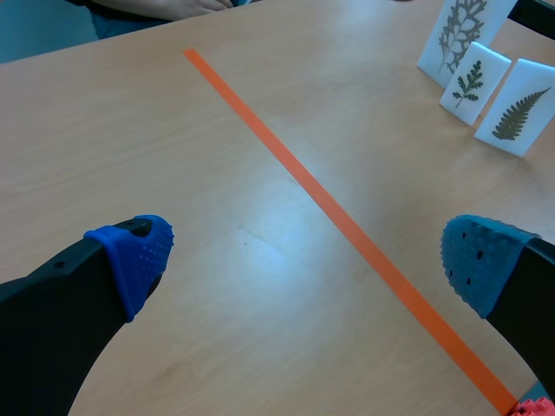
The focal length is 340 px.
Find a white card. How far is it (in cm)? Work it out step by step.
Location: (480, 71)
Edge pixels: (454, 114), (492, 51)
Size in pixels = sqrt((492 - 454)^2 + (114 - 51)^2) = 74 px
Real size ≈ 8.9 cm
Distance = focal length * real size / size in pixels = 340 * 8.9 / 74 = 40.9 cm
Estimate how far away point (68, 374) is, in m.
0.072
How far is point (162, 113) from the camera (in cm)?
44.6
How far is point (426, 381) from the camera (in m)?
0.275
